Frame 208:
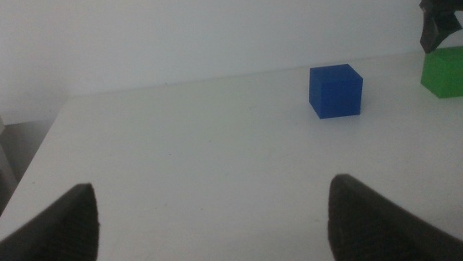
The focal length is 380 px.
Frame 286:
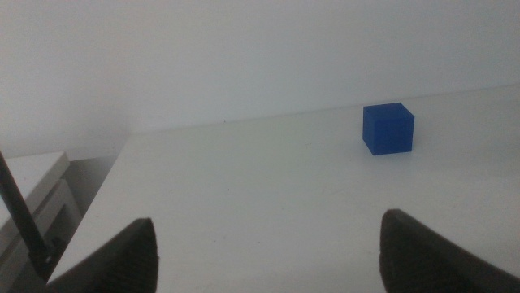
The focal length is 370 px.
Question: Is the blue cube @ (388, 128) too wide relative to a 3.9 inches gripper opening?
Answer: No

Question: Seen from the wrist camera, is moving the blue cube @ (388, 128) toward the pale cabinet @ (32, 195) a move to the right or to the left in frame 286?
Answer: Left

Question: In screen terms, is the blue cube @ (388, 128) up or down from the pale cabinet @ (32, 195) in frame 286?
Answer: Up

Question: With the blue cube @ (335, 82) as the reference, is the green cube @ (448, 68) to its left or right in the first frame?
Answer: Right

